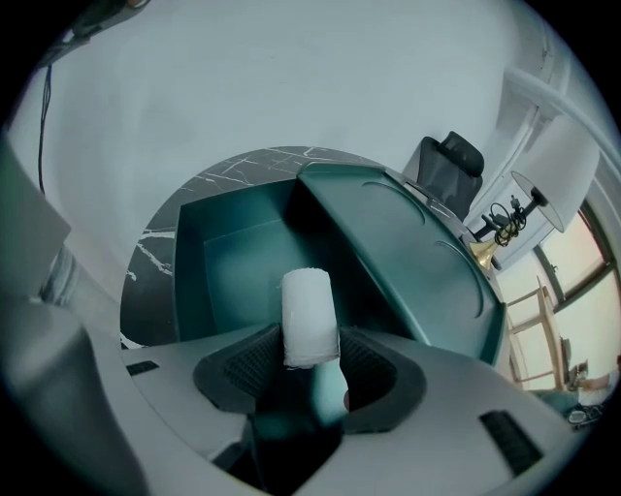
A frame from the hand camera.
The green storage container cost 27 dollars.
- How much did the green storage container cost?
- The green storage container cost 27 dollars.
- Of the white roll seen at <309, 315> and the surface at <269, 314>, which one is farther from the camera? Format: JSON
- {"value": "surface at <269, 314>"}
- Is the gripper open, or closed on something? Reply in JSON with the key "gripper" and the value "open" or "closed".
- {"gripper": "closed"}
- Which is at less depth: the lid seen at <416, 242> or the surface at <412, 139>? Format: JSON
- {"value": "lid seen at <416, 242>"}
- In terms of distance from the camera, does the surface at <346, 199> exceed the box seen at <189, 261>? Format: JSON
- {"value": true}
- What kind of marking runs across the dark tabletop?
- The dark tabletop has white, marble-like veins running across it.
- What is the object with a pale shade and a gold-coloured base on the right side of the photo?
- It is a lamp.
